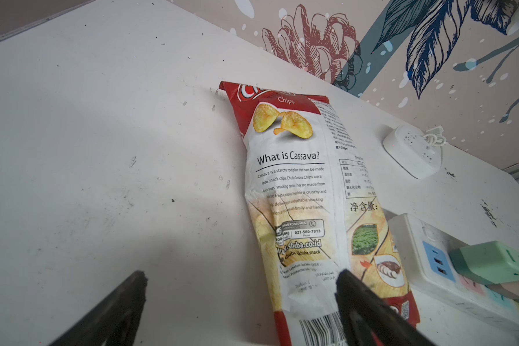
Question: In image coordinates, is the end effector's position left of the white square socket block at column 410, row 149?
Options: Yes | No
Answer: Yes

Question: What is the depth of the white square socket block at column 410, row 149 relative to the white power strip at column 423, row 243, as seen from the camera: farther or closer?
Options: closer | farther
Answer: farther

Question: Would the white power strip need to be nudged right or left to be horizontally centred in the image?
Options: left | right
Answer: left

Question: To get the white power strip to the white square socket block at column 410, row 149, which way does it have to go in the frame: down or up?
Options: down | up
Answer: up

